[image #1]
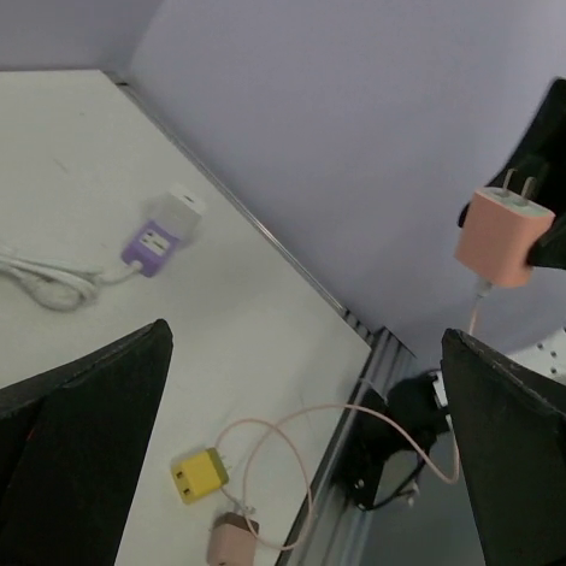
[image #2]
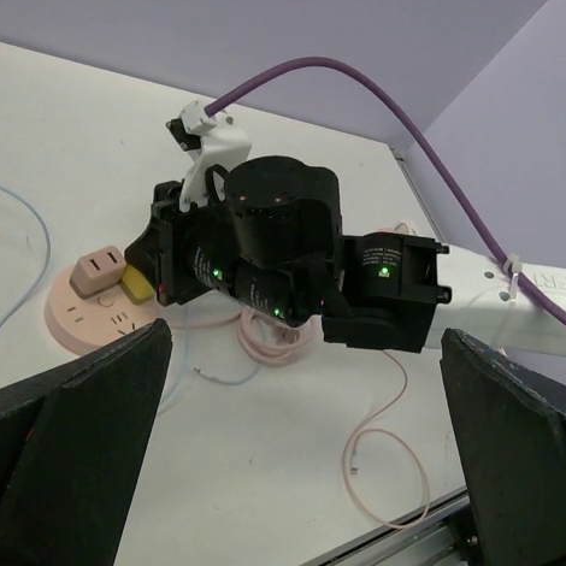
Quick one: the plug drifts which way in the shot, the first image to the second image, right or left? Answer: Left
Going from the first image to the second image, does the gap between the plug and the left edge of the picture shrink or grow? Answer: Shrink
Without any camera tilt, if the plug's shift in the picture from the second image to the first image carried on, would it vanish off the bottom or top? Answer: Bottom
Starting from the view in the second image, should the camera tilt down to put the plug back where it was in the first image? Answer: No
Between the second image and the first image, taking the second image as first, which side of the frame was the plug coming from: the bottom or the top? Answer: The top
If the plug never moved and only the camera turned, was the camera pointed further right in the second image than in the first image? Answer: Yes
